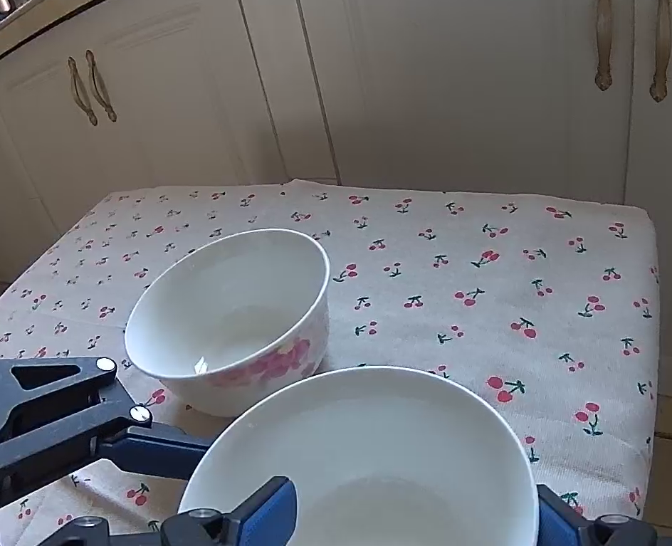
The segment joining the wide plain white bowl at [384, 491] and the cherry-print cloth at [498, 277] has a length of 176 mm.
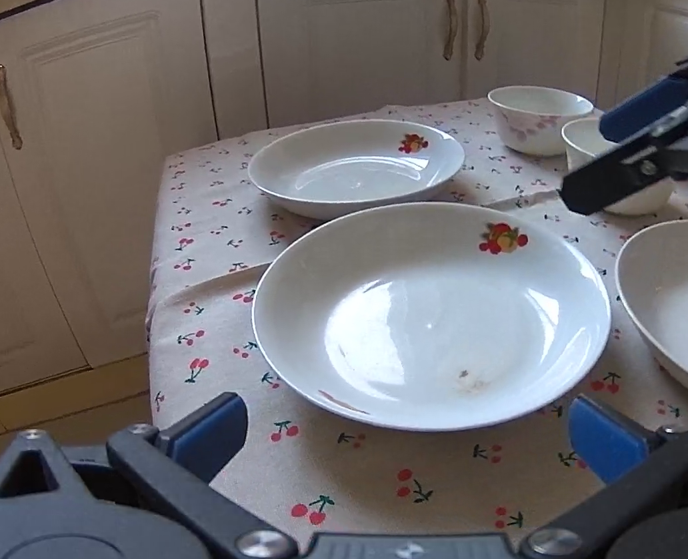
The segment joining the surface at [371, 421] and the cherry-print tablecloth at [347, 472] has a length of 36 mm.
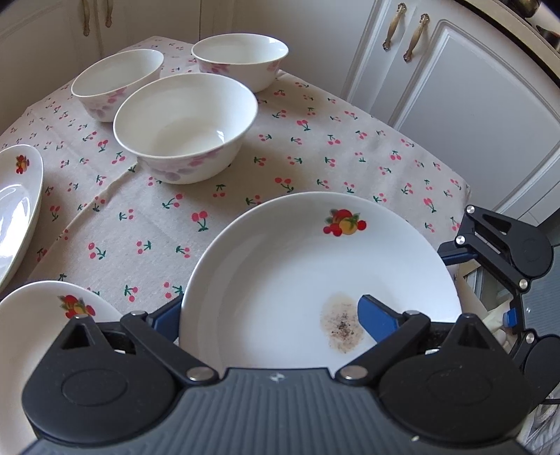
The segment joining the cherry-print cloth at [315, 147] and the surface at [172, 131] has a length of 137 mm.
